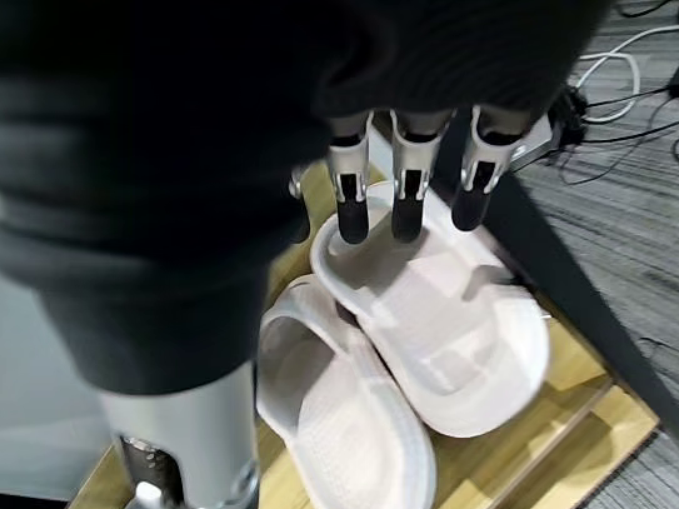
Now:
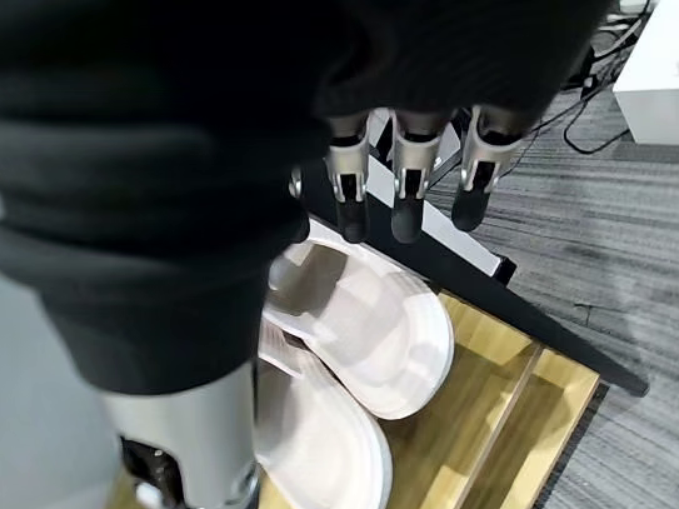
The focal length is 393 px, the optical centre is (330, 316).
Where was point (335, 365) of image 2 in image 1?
[391, 356]
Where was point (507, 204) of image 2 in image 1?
[588, 211]
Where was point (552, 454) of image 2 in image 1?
[580, 493]
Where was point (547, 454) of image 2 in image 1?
[574, 491]
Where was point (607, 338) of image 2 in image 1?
[670, 382]
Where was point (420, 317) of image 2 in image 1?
[513, 324]
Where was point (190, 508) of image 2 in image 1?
on the gripper
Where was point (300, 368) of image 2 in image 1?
[349, 347]
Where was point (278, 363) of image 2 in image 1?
[324, 335]
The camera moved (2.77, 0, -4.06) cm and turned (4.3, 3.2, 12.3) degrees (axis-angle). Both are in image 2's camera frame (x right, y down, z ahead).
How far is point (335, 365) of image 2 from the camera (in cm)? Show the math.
Same point in image 1: (391, 356)
Lens distortion: small
With the camera's turn undone = (391, 356) rotated by (-4.3, -3.2, -12.3) degrees = (380, 374)
Disparity in x = 380 - 335 = 45 px
Pixels from centre = 380 - 330 = 50 px
Depth = (focal length · move right - pixels from centre · move ahead) / disparity = (393 · 2.77 - 50 · (-4.06)) / 45 = (1088.61 - (-203)) / 45 = 1291.61 / 45 = 28.7 cm
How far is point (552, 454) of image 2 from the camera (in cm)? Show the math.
Same point in image 1: (580, 493)
Lens distortion: small
With the camera's turn undone = (580, 493) rotated by (-4.3, -3.2, -12.3) degrees = (592, 467)
Disparity in x = 592 - 552 = 40 px
Pixels from centre = 592 - 330 = 262 px
Depth = (focal length · move right - pixels from centre · move ahead) / disparity = (393 · 2.77 - 262 · (-4.06)) / 40 = (1088.61 - (-1063.72)) / 40 = 2152.33 / 40 = 53.8 cm
